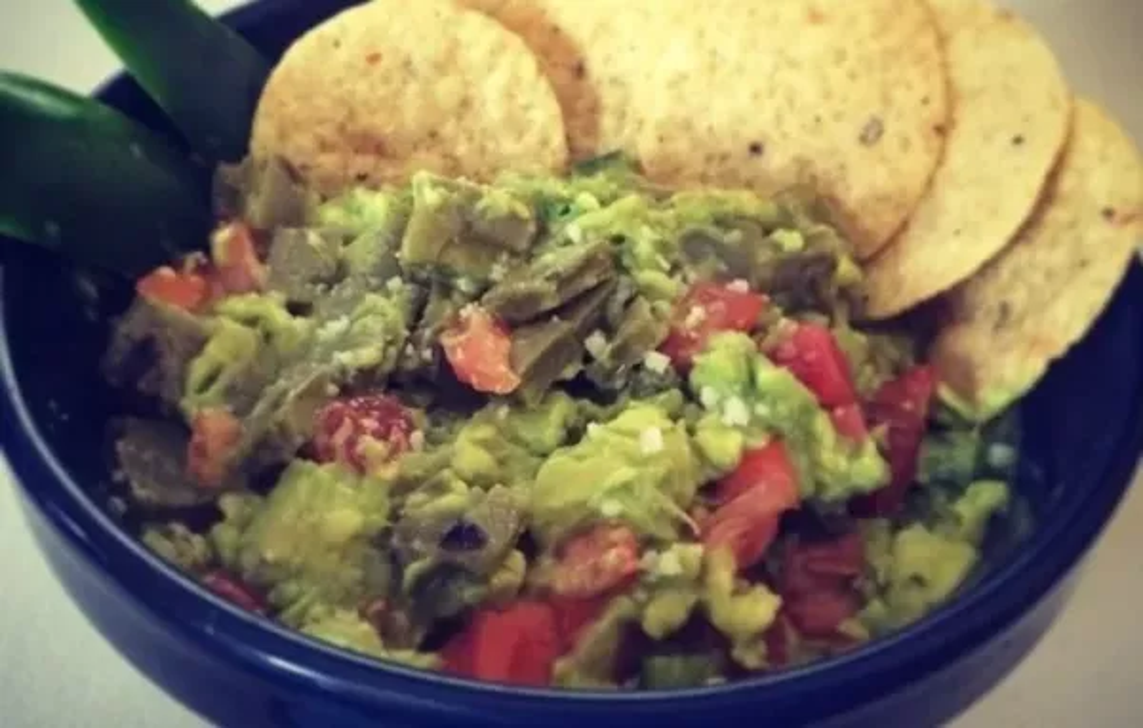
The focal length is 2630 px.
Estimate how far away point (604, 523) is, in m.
0.33
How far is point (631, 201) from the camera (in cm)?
36.9
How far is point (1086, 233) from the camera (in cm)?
36.0
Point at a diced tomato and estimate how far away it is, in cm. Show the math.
Location: (900, 435)
Endpoints: (881, 515), (917, 366)
Span in the image = sqrt((917 - 881)**2 + (515 - 366)**2) = 153 px
Real span ~ 2.1 cm
Distance = focal length * real span / span in the image = 2630 * 2.1 / 153 = 36.1 cm
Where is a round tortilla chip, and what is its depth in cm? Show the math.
Location: (1046, 269)
Endpoints: (970, 399), (1130, 140)
Span in the image = sqrt((1130 - 970)**2 + (399 - 140)**2) = 304 px
Real span ~ 4.2 cm
Distance = focal length * real span / span in the image = 2630 * 4.2 / 304 = 36.3 cm
